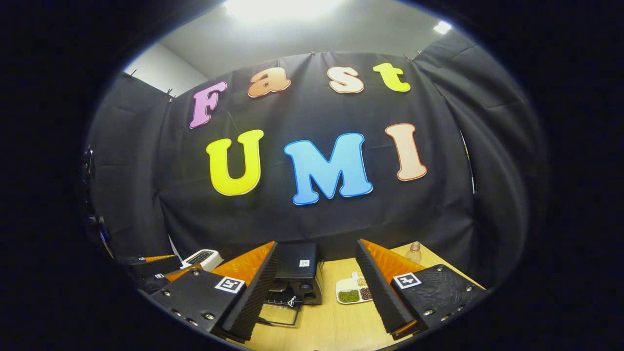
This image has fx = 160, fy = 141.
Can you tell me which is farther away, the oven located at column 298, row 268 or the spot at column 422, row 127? The spot at column 422, row 127.
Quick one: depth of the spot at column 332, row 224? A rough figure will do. 609 mm.
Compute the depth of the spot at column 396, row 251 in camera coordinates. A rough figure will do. 574 mm.
